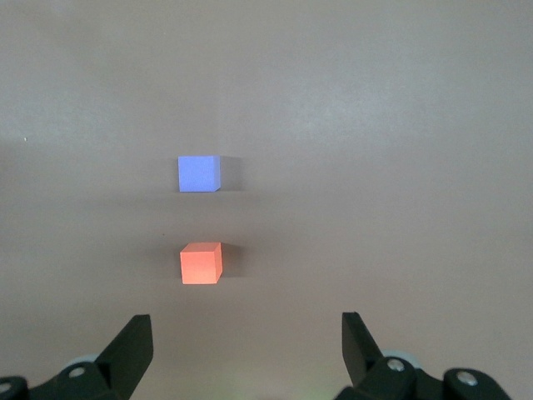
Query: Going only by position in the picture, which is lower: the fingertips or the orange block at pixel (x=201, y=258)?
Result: the fingertips
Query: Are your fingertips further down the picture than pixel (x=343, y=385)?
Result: no
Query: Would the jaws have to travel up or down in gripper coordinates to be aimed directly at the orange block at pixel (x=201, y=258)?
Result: down
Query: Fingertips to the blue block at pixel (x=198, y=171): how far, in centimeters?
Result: 40.8 centimeters
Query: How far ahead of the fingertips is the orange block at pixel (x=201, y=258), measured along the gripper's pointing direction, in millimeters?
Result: 400 millimeters
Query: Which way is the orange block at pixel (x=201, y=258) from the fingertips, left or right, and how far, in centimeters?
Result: left: 10.5 centimeters
